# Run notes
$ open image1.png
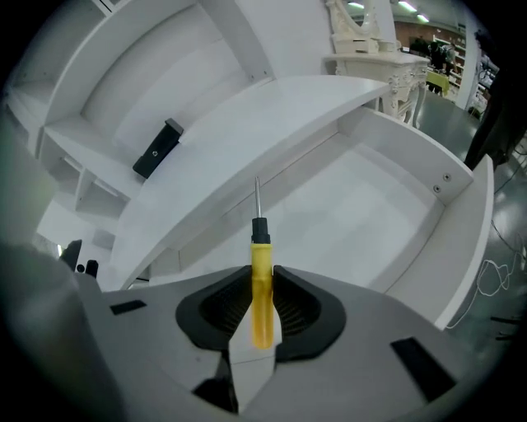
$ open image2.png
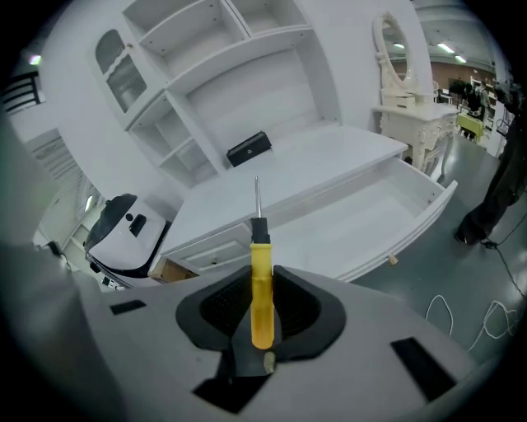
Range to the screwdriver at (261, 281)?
10.0 cm
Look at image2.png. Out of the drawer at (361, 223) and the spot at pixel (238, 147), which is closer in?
The drawer at (361, 223)
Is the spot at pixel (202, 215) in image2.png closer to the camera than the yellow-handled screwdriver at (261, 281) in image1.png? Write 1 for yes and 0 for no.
0
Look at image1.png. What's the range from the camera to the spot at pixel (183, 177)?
16.8 cm
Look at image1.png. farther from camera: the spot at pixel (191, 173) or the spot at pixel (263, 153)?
The spot at pixel (191, 173)
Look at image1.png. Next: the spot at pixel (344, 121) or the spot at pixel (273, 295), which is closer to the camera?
The spot at pixel (273, 295)
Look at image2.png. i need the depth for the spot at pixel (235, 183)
51.0 cm
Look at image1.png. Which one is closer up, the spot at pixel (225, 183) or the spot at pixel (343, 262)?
The spot at pixel (225, 183)
